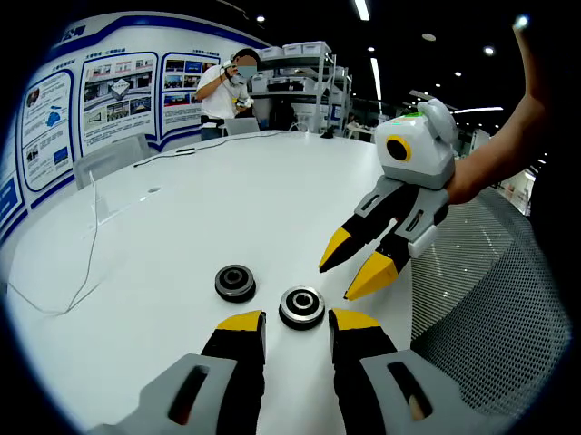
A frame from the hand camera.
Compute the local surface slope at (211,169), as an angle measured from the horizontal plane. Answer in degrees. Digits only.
0
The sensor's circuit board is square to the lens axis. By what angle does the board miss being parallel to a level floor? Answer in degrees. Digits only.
59
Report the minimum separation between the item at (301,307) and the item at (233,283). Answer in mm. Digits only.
34
